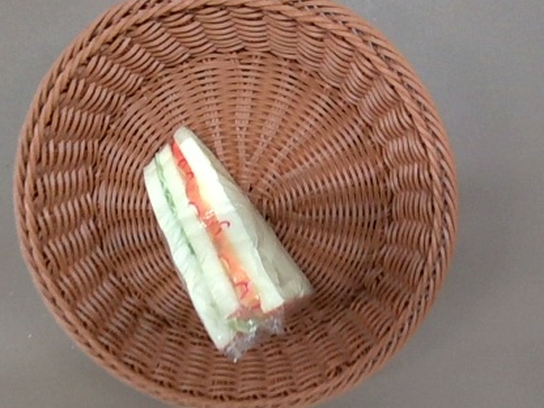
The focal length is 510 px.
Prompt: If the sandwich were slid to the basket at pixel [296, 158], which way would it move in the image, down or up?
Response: up

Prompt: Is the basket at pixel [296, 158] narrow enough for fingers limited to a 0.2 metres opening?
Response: no

